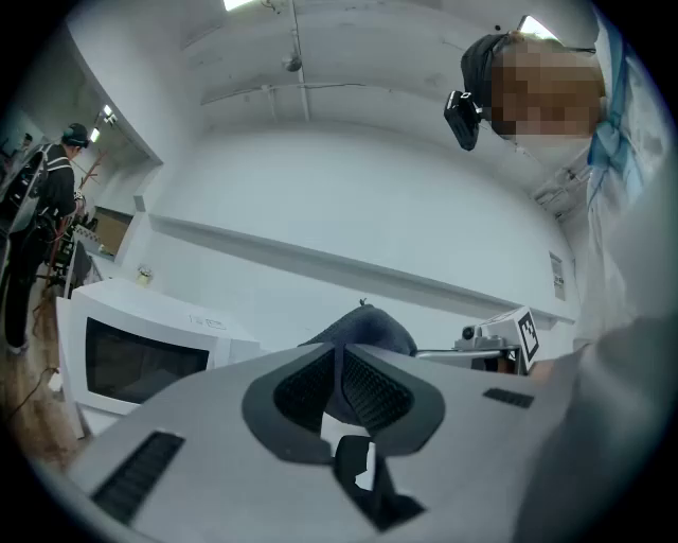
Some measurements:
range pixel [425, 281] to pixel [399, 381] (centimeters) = 112.9
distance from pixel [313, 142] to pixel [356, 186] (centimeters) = 75.6
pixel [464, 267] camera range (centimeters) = 99.9
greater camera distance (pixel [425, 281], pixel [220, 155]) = pixel [220, 155]
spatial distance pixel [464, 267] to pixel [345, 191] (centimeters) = 106.7
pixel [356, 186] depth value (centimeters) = 118.5
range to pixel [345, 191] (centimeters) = 116.7
